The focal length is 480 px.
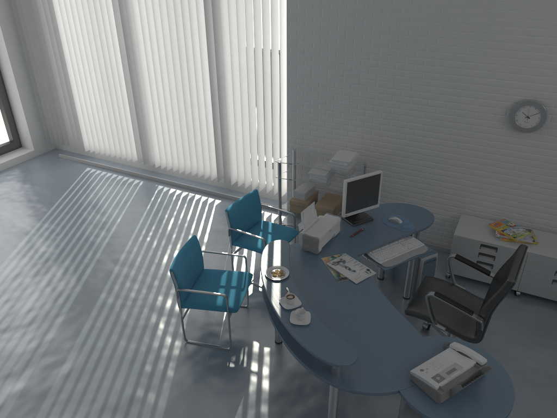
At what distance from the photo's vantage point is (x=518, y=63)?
394 centimetres

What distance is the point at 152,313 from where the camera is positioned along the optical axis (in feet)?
13.7

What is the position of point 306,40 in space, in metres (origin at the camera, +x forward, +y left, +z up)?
(4.69, -0.27, 1.64)

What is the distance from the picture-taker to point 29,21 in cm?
645

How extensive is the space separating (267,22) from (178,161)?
86.4 inches

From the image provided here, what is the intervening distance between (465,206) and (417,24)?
1.76m

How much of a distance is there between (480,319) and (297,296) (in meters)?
1.26

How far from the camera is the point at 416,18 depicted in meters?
4.15

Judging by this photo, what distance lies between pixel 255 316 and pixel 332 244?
0.98 meters

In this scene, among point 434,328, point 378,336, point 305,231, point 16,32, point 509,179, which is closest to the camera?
point 378,336

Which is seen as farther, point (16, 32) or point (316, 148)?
point (16, 32)

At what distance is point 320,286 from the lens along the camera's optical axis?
3276 millimetres

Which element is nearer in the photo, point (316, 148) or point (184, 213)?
point (316, 148)

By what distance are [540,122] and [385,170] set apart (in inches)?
57.2

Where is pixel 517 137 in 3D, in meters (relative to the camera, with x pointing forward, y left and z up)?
(4.19, -2.08, 0.62)

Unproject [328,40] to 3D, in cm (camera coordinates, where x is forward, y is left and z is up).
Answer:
(459, -47, 160)

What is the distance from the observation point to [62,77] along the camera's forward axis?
6.63 m

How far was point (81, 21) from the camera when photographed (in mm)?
6008

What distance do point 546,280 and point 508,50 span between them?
1.96m

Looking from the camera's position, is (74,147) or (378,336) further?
(74,147)

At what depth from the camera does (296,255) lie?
360 centimetres

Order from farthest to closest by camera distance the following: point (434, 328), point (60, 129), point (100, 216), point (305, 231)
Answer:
point (60, 129), point (100, 216), point (434, 328), point (305, 231)

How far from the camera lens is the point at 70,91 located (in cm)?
667
